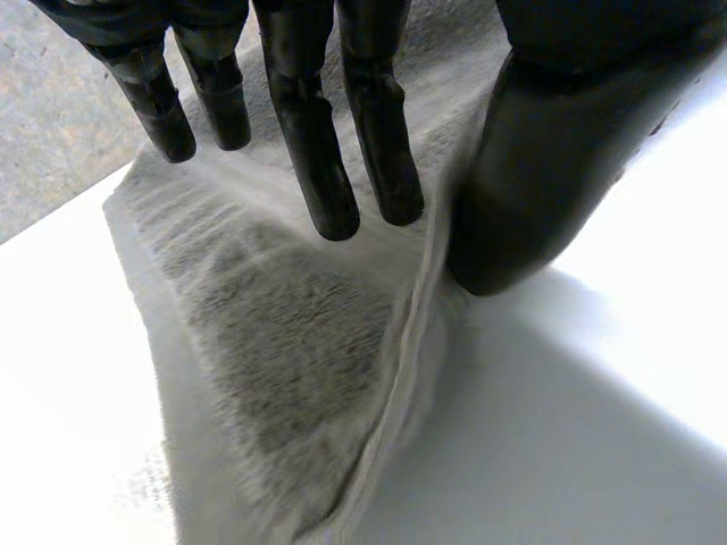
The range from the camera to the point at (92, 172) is 23.4 in.
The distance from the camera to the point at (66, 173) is 22.9 in.
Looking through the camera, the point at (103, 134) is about 23.1 in away.
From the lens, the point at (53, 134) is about 22.1 in away.
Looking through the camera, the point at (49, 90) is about 21.4 in away.
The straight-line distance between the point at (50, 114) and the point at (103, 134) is 2.4 in.
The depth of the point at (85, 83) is 22.0 in.
